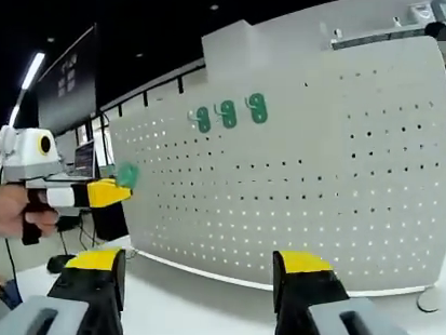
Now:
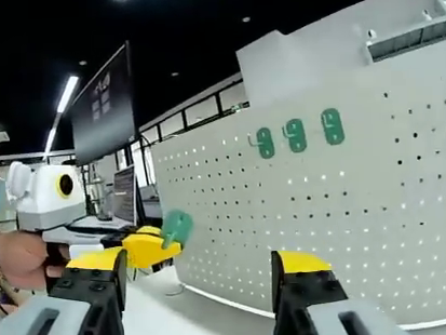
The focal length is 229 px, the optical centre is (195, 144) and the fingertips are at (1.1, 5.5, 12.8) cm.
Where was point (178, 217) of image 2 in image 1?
[128, 168]
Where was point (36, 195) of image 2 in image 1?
[22, 151]
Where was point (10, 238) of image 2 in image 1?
out of view
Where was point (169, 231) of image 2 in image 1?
[121, 178]
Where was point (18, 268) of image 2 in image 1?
[2, 216]
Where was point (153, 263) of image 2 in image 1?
[109, 204]
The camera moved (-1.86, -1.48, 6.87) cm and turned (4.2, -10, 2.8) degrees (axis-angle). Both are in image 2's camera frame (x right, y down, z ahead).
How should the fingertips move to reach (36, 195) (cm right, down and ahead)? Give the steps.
In image 1: (22, 151)
Lens distortion: too large to triangulate
Depth by eye ≈ 18.2 cm
Right of the camera ≈ -15.7 cm
Down from the camera ≈ 5.0 cm
From the fingertips = (right, down, depth) - fingertips = (-15.7, 5.0, 18.2) - (1.1, 5.5, 12.8) = (-16.8, -0.5, 5.4) cm
Is that point where the fingertips would close? no
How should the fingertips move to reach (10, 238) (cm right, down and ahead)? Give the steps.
In image 1: out of view, so can't triangulate
Depth by eye ≈ 17.7 cm
Right of the camera ≈ -20.7 cm
Down from the camera ≈ 10.5 cm
From the fingertips = (right, down, depth) - fingertips = (-20.7, 10.5, 17.7) - (1.1, 5.5, 12.8) = (-21.8, 5.0, 4.9) cm
Is that point where the fingertips would close? no
